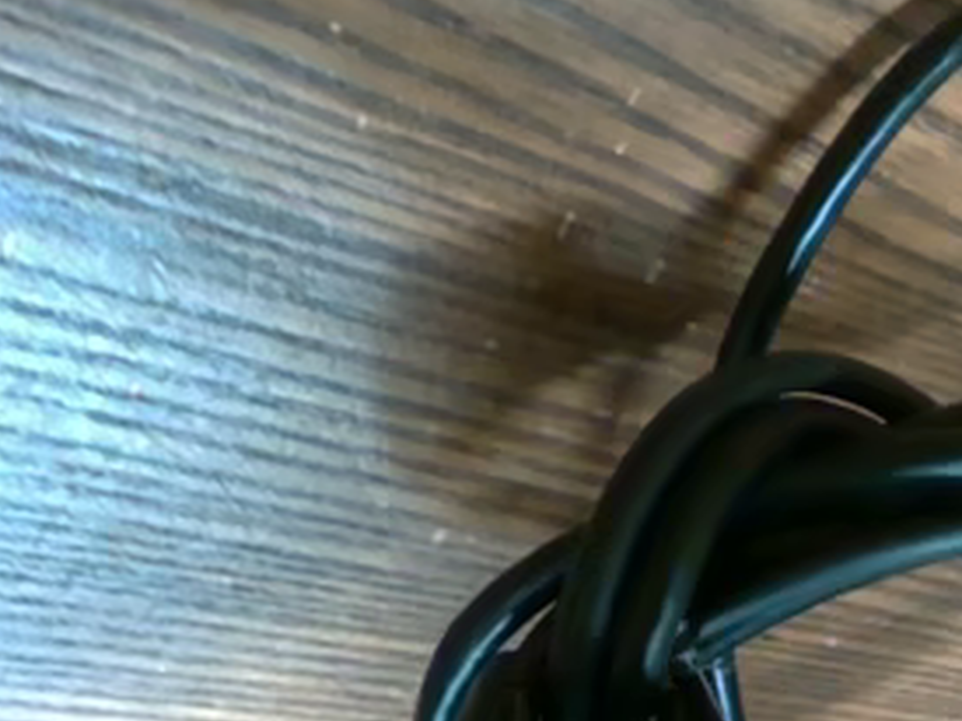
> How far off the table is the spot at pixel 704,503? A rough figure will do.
It's 0.04 metres up.
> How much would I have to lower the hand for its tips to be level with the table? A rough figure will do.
The drop is 0.05 metres.
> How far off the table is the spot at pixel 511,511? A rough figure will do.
It's 0.00 metres up.
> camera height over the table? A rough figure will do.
It's 0.10 metres up.
